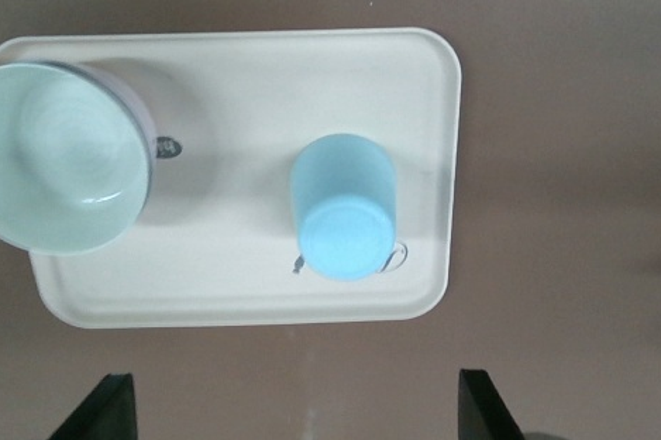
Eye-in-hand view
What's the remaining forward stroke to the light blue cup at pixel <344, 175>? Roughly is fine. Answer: Still 0.17 metres.
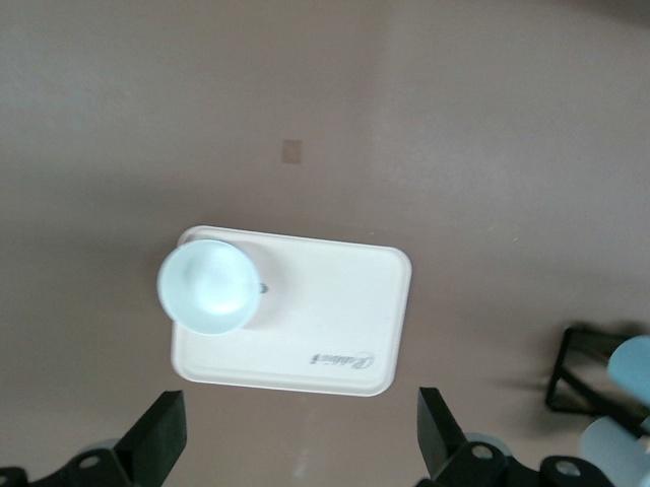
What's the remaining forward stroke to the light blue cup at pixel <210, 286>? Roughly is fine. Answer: Still 0.35 metres.
